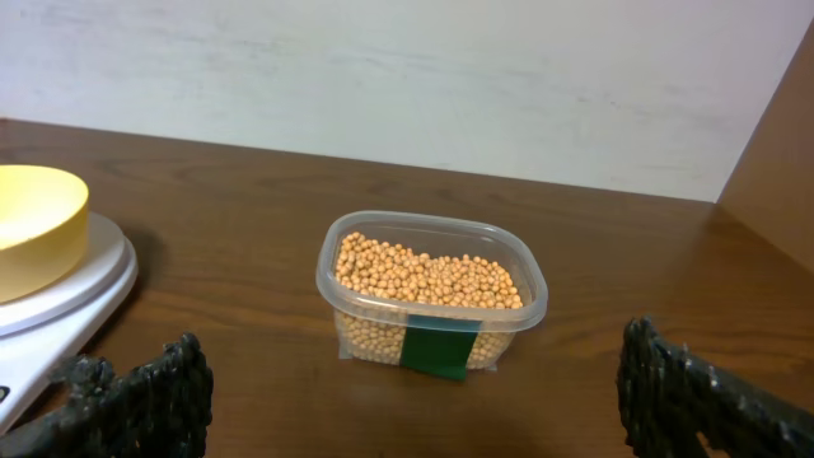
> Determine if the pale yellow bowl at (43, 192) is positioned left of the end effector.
yep
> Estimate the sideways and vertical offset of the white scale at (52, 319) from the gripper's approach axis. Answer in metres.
It's 0.226m left and 0.092m down.
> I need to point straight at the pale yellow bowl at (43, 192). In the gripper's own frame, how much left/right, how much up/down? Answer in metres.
Move the gripper 0.265m left and 0.031m down.
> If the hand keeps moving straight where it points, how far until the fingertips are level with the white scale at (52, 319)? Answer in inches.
5.5in in the pointing direction.
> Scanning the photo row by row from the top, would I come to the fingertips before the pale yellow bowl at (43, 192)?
Nope.
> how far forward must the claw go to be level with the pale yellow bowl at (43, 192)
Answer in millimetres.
About 210mm, forward only.
